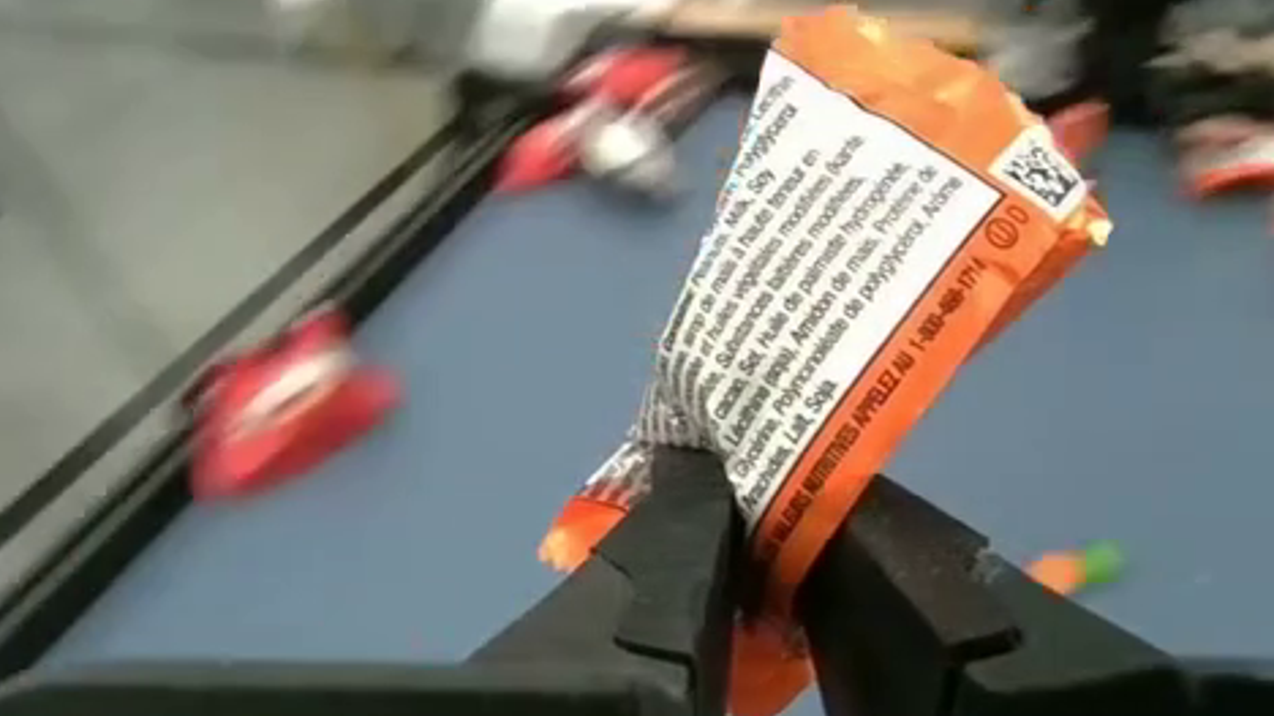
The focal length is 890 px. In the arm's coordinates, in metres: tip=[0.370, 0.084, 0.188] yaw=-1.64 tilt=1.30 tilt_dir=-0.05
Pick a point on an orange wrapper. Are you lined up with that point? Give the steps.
Orange wrapper: at (910, 213)
Where the gripper would land if it went straight down: (760, 494)
Error right in the image ~ 0.014 m
Error up in the image ~ -0.004 m
Image right, in the arm's axes = (cos(yaw), sin(yaw)) = (cos(-1.64), sin(-1.64)) = (-0.069, -0.998)
Image up, in the arm's axes = (-sin(yaw), cos(yaw)) = (0.998, -0.069)
Move = error right * image right + error up * image up = 0.014 * (-0.069, -0.998) + (-0.004) * (0.998, -0.069) = (-0.005, -0.014) m
Goal = tip + move = (0.370, 0.084) + (-0.005, -0.014) = (0.365, 0.070) m
Distance to move = sqrt((-0.005)**2 + (-0.014)**2) = 0.015 m
Lined up (within 0.02 m)? 0.015 < 0.02, so yes
